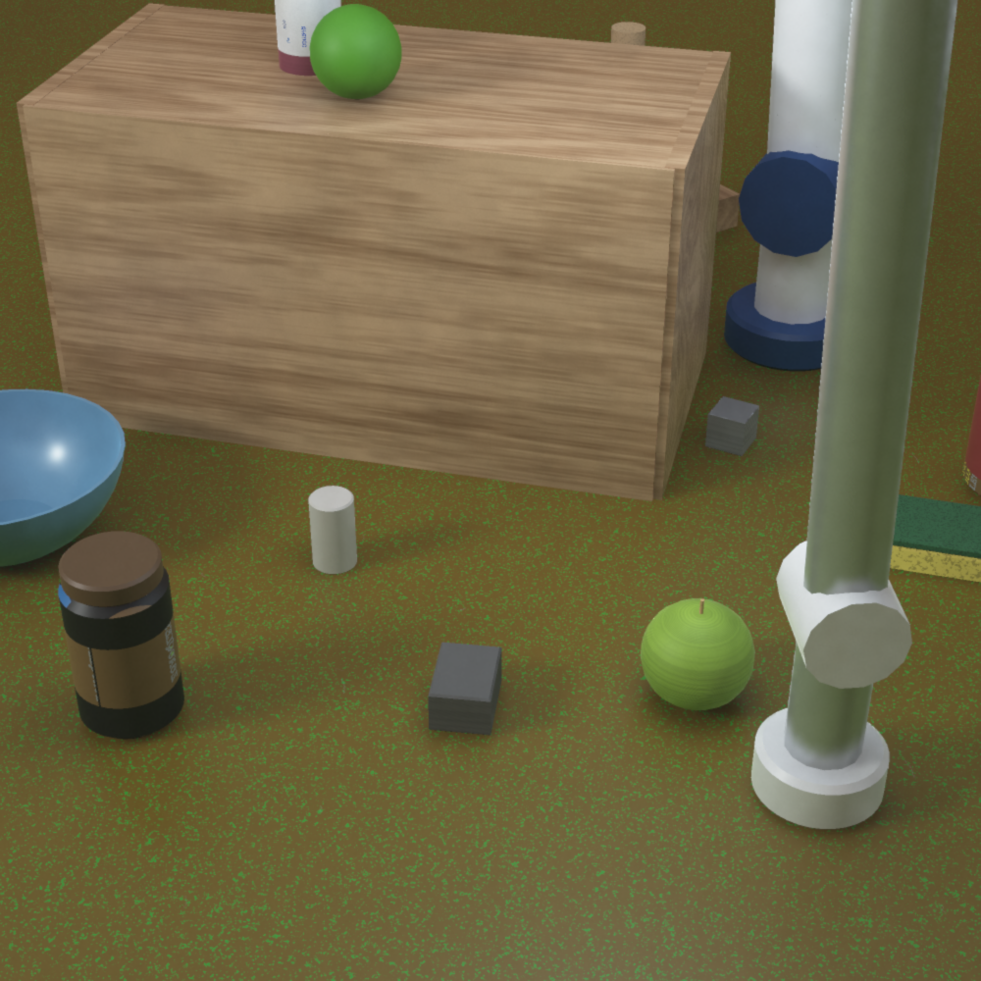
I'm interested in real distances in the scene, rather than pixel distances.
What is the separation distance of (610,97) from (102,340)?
1.428ft

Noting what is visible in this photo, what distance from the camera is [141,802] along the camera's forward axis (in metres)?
1.008

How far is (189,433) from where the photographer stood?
4.427 ft

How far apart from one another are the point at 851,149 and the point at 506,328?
0.472 metres

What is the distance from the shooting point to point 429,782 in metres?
1.023

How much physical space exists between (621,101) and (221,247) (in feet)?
1.027

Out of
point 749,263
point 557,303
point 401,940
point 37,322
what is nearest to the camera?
point 401,940

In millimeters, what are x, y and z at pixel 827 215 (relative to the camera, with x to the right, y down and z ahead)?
(271, -221, 1357)

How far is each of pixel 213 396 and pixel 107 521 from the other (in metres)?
0.137

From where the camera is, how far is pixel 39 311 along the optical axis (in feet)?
5.020

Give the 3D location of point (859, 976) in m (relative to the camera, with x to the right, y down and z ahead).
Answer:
(0.197, 0.259, 0.900)

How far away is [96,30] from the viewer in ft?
7.130

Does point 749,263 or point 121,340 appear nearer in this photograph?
point 121,340

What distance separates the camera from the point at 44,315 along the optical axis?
1.524 meters

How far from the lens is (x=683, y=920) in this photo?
0.932 meters

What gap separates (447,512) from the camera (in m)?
1.263

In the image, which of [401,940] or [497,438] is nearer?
[401,940]
